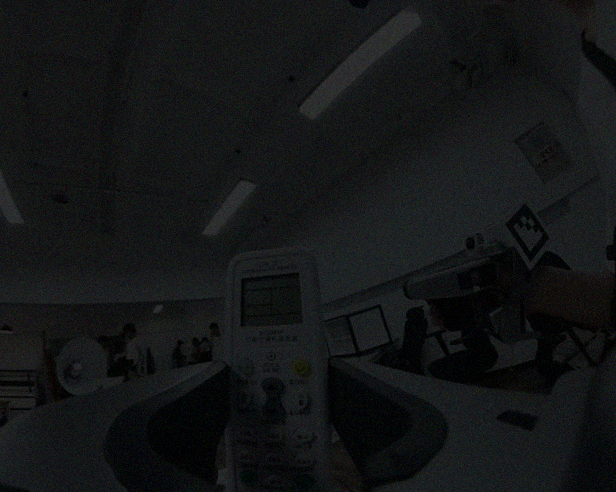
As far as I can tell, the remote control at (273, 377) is 0.08 m from the camera.
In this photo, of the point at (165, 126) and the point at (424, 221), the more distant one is the point at (424, 221).
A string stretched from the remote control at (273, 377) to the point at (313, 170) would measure 3.21 m.
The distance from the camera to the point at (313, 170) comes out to 3.06 m.
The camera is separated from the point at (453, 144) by 2.13 m.
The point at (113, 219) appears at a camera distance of 2.44 m.
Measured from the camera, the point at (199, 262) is 3.68 m away.
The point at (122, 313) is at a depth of 4.47 m.
